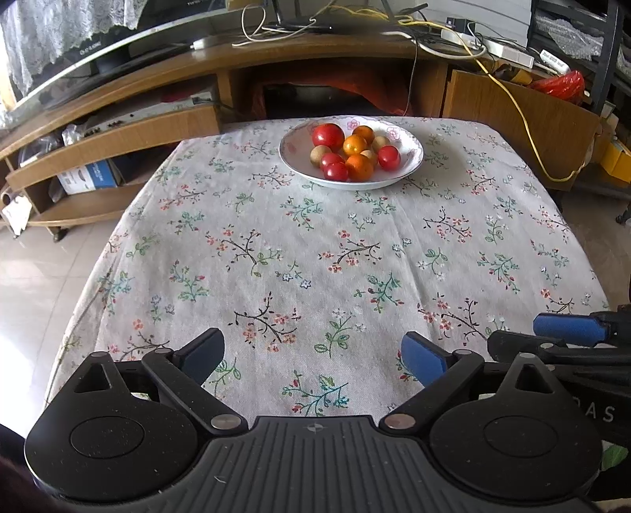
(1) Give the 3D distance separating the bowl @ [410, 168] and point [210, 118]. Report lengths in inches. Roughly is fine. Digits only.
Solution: 13
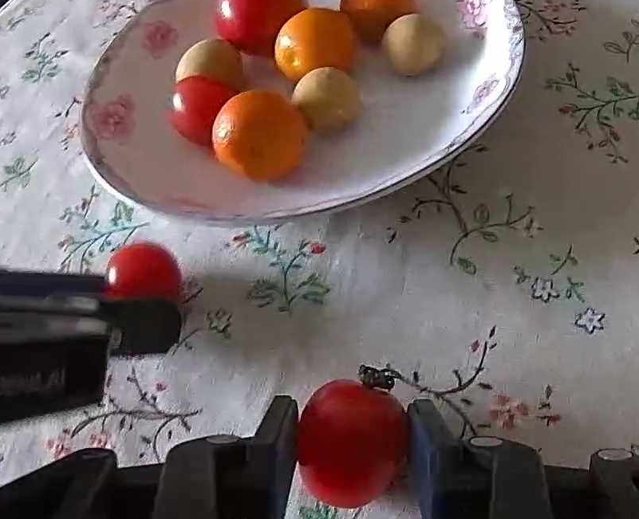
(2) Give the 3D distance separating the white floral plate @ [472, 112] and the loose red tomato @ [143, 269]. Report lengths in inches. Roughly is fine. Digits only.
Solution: 5
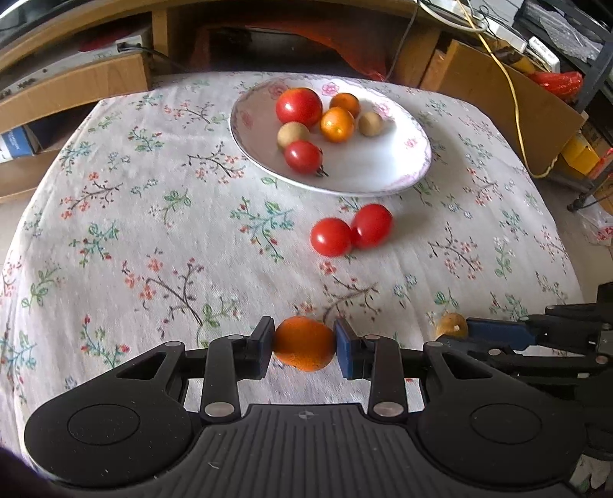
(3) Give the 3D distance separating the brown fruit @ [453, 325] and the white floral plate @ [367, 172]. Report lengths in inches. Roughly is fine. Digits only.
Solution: 6
